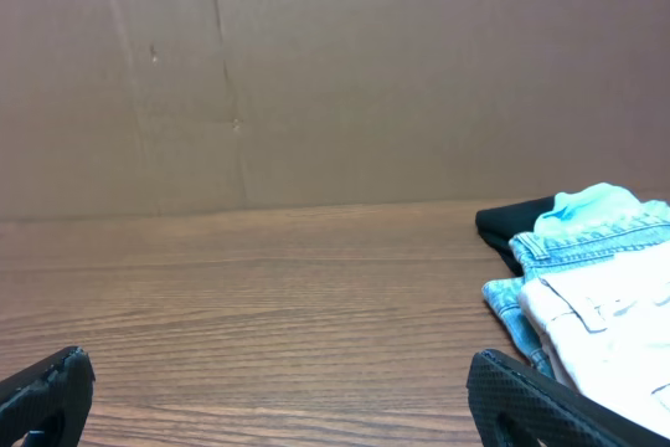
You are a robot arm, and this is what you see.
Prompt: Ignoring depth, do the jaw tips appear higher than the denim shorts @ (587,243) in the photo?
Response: No.

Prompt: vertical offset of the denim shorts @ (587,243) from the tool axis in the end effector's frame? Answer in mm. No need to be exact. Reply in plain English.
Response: It's 98 millimeters down in the gripper's frame.

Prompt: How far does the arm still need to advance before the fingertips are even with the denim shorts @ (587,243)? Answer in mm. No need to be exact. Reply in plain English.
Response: Something like 253 millimeters.

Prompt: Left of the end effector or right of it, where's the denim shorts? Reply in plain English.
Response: Should be right.

